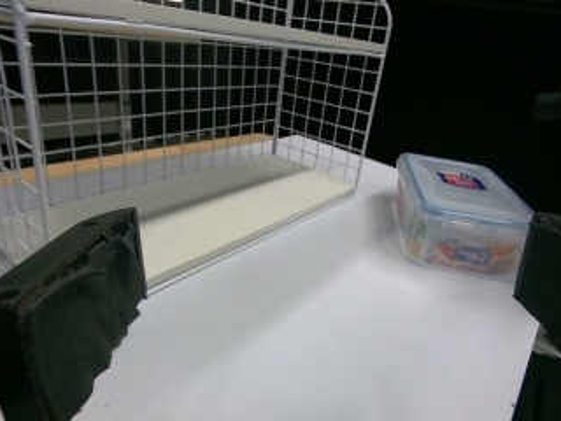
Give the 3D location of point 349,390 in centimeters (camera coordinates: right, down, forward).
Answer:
(4.4, 11.3, 23.7)

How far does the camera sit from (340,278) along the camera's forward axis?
35.0 centimetres

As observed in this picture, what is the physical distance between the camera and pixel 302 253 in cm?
38.1

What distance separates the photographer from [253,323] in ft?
0.92

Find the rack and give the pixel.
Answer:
(160,132)

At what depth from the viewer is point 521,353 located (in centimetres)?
28.4

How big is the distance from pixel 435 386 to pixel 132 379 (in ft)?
0.63

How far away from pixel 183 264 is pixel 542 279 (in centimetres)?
27.4

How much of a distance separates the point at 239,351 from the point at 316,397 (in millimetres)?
59

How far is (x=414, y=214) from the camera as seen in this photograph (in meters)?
0.37

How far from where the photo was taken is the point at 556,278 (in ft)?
0.26

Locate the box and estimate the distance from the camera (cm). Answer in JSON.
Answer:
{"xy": [458, 213], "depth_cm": 34.7}

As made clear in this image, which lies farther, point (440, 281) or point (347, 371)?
point (440, 281)

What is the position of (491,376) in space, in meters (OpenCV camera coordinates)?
(0.149, 0.117, 0.260)

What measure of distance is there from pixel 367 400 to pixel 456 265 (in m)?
0.20

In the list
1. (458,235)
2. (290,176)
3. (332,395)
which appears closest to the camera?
(332,395)

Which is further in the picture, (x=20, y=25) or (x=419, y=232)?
(x=419, y=232)

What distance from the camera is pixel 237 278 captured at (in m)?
0.33

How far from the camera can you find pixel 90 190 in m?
0.43
